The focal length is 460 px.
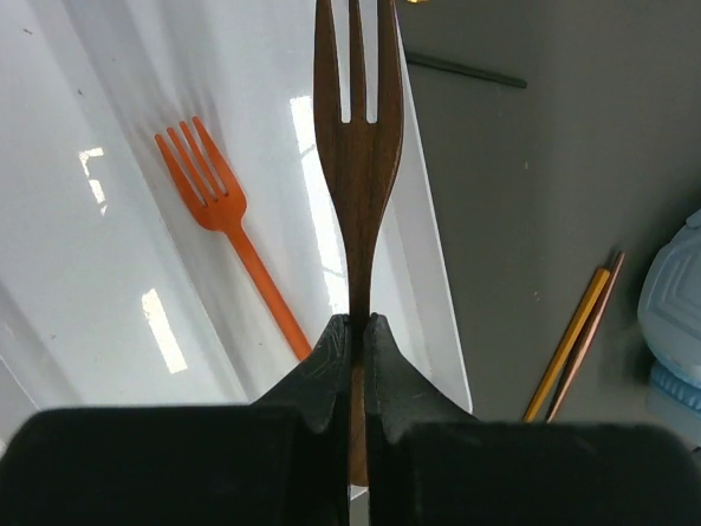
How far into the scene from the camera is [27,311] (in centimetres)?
17.8

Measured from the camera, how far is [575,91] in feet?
0.848

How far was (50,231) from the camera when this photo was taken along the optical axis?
0.173 meters

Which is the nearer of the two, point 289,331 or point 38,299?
point 38,299

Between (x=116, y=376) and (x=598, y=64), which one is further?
(x=598, y=64)

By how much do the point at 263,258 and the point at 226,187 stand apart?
3.6 cm

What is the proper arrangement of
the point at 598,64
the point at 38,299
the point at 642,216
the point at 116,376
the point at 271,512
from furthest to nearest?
1. the point at 642,216
2. the point at 598,64
3. the point at 116,376
4. the point at 38,299
5. the point at 271,512

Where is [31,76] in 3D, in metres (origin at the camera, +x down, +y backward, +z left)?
(-0.063, -0.157, 0.108)

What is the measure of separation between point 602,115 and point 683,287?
0.410 feet

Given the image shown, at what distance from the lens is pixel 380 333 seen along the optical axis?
121mm

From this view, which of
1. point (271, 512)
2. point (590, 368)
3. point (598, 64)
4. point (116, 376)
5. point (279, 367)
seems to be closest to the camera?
point (271, 512)

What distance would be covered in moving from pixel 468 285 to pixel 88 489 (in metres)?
0.254

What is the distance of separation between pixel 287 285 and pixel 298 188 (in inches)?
1.80

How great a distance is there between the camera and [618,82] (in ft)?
0.884

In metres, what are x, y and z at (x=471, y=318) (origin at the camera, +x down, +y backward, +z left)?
(0.034, -0.278, -0.073)

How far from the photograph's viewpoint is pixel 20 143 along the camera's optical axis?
0.529ft

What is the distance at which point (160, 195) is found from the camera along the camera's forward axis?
0.602 ft

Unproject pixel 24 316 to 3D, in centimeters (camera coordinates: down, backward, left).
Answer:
(2.1, -17.8, 12.6)

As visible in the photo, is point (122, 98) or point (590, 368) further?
point (590, 368)

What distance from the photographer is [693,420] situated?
0.306 metres

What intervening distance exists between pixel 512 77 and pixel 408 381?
20.5 centimetres

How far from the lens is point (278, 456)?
3.4 centimetres

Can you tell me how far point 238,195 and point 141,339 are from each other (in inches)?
2.97
